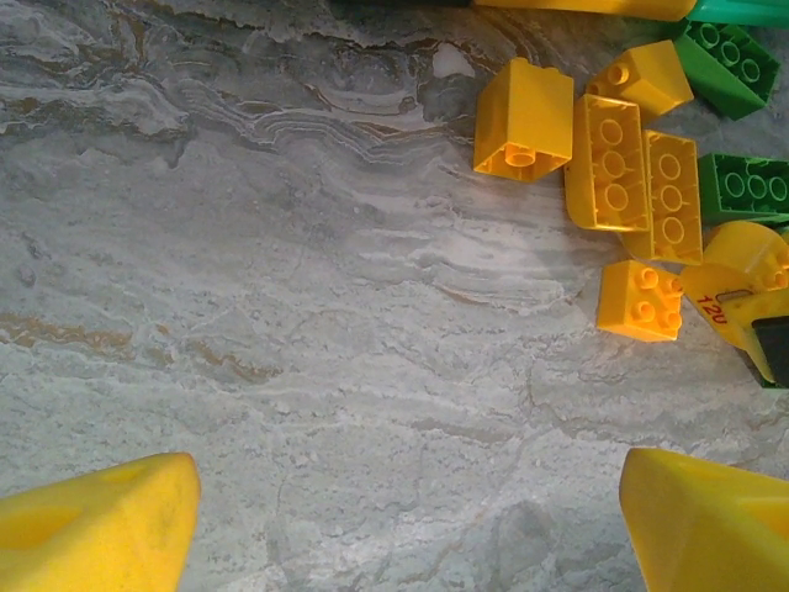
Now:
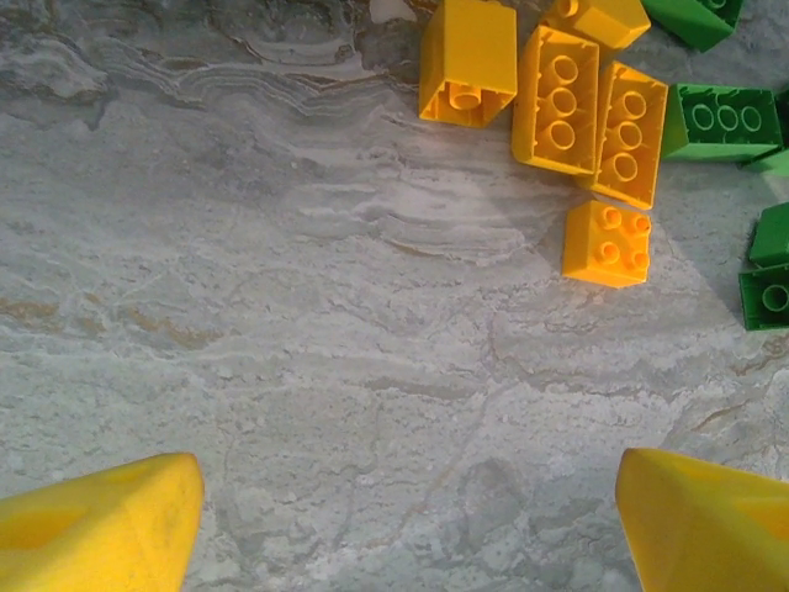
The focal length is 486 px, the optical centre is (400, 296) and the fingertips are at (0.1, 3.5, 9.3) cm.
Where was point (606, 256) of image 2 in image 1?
[642, 314]
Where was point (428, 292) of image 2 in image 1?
[473, 338]
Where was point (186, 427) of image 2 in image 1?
[244, 459]
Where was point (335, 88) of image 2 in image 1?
[398, 137]
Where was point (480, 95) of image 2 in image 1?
[535, 156]
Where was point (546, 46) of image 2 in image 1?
[594, 111]
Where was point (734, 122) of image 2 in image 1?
[762, 191]
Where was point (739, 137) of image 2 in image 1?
[765, 205]
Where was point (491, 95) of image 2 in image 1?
[546, 157]
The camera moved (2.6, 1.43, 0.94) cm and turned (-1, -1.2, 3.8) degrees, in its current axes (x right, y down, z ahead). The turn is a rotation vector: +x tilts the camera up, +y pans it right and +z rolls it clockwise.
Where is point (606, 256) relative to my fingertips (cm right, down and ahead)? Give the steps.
In image 1: (642, 314)
Lens distortion: small
Without the rotation = (642, 314) rotated by (1, 1.2, -3.8) degrees = (655, 289)
Disparity in x = 655 − 606 = 49 px
Pixels from centre = 655 − 400 = 255 px
Depth = (focal length × move right − pixels from centre × move ahead) / disparity = (486 × 2.6 − 255 × 0.94) / 49 = (1263.6 − 239.7) / 49 = 1023.9 / 49 = 20.9 cm
Right of the camera = (x − centre x) × depth / focal length = (606 − 400) × 20.9 / 486 = 8.9 cm
Down from the camera = (y − centre y) × depth / focal length = (256 − 296) × 20.9 / 486 = -1.7 cm
From the fingertips = (right, down, depth) − fingertips = (8.9, -1.7, 20.9) − (0.1, 3.5, 9.3) = (8.8, -5.2, 11.6) cm
Between the fingers? no
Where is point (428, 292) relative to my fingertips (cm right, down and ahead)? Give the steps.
In image 1: (473, 338)
Lens distortion: small
Without the rotation = (473, 338) rotated by (1, 1.2, -3.8) degrees = (486, 324)
Disparity in x = 486 − 428 = 58 px
Pixels from centre = 486 − 400 = 86 px
Depth = (focal length × move right − pixels from centre × move ahead) / disparity = (486 × 2.6 − 86 × 0.94) / 58 = (1263.6 − 80.84) / 58 = 1182.76 / 58 = 20.4 cm
Right of the camera = (x − centre x) × depth / focal length = (428 − 400) × 20.4 / 486 = 1.2 cm
Down from the camera = (y − centre y) × depth / focal length = (292 − 296) × 20.4 / 486 = -0.2 cm
From the fingertips = (right, down, depth) − fingertips = (1.2, -0.2, 20.4) − (0.1, 3.5, 9.3) = (1.1, -3.7, 11.1) cm
Between the fingers? no
